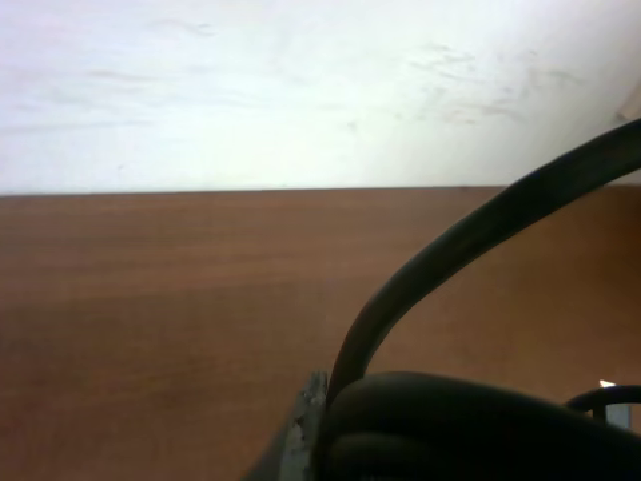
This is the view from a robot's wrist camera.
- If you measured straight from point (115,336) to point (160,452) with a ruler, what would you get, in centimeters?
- 11.6 centimeters
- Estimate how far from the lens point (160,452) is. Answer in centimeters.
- 34.4 centimeters
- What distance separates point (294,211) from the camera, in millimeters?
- 552 millimeters
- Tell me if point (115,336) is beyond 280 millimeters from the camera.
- yes
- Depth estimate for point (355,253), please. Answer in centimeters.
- 52.4 centimeters
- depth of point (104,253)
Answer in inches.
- 18.2 inches
